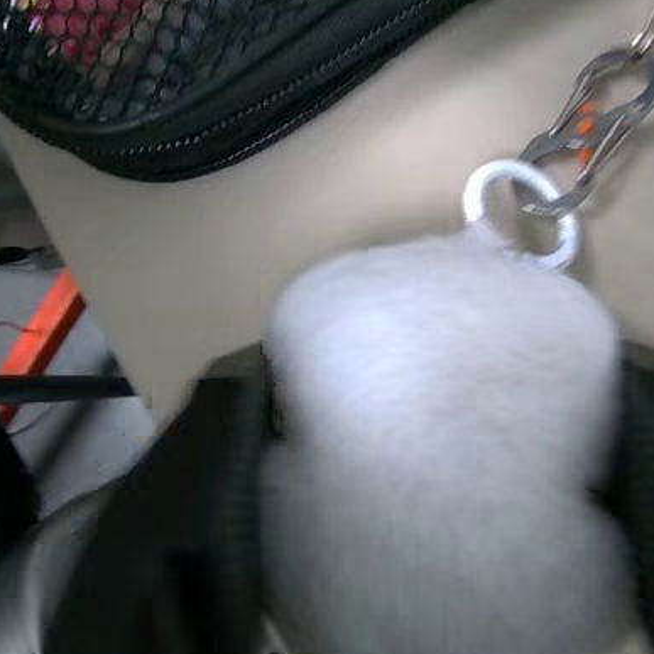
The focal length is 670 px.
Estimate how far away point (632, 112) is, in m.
0.104
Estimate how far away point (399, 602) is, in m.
0.073
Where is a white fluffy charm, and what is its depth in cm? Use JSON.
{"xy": [441, 550], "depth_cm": 7.3}
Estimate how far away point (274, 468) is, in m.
0.081
